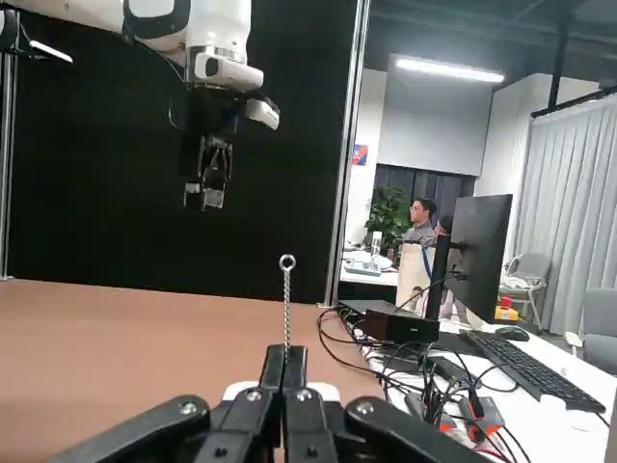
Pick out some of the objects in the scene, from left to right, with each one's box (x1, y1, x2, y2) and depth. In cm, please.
- black box: [362, 310, 440, 344], 101.0 cm
- black computer monitor: [445, 195, 512, 323], 104.1 cm
- black computer keyboard: [461, 331, 605, 413], 88.7 cm
- yellow object: [495, 306, 519, 321], 145.6 cm
- black computer mouse: [496, 326, 529, 341], 127.8 cm

